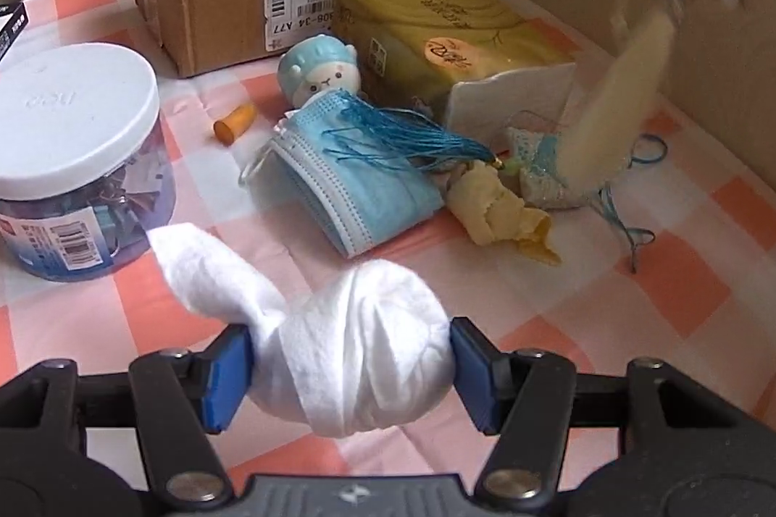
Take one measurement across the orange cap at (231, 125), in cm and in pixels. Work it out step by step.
Physical span ≈ 3.0 cm
Endpoints: (216, 140), (254, 104)
Span in the image = √((254 − 216)² + (140 − 104)²) = 52 px
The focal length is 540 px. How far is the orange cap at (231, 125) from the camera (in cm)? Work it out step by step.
Depth = focal length × physical span ÷ span in the image = 540 × 3.0 ÷ 52 = 31.2 cm
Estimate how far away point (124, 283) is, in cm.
23.2
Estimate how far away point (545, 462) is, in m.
0.065
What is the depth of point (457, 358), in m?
0.124
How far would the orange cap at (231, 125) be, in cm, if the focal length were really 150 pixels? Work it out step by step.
Depth = focal length × physical span ÷ span in the image = 150 × 3.0 ÷ 52 = 8.7 cm
